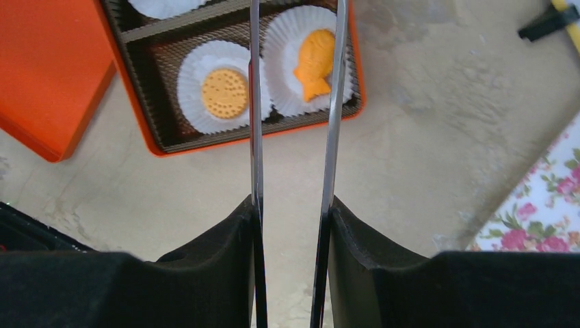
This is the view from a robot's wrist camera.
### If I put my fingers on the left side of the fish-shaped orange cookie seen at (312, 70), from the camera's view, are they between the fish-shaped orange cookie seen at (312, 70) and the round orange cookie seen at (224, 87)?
yes

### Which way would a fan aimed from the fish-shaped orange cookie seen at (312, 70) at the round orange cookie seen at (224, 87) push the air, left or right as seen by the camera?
left

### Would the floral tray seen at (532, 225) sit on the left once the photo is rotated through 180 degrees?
yes

